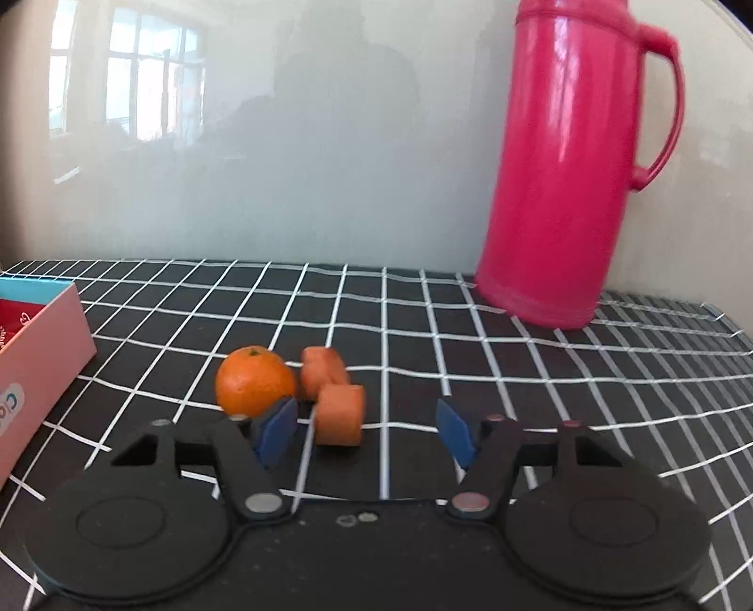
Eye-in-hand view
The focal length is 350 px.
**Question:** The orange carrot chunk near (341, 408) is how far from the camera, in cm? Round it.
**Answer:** Maybe 16 cm.

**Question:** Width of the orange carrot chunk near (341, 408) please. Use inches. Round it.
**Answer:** About 1 in.

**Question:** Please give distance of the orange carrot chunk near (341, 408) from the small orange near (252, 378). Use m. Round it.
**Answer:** My estimate is 0.05 m.

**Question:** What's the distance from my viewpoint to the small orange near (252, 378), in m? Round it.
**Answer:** The small orange near (252, 378) sits about 0.16 m away.

